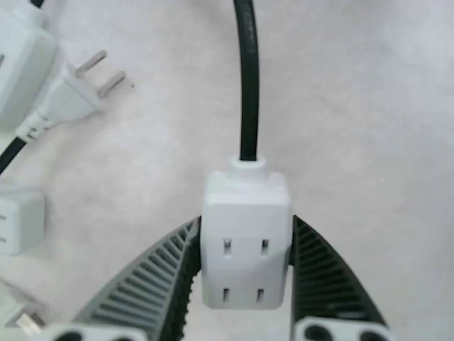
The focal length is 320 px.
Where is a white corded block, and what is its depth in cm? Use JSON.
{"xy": [246, 216], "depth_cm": 10.5}
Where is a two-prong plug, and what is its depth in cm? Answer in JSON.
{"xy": [73, 99], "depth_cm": 14.0}
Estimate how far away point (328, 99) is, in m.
0.144
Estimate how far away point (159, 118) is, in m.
0.155
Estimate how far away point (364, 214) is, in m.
0.155
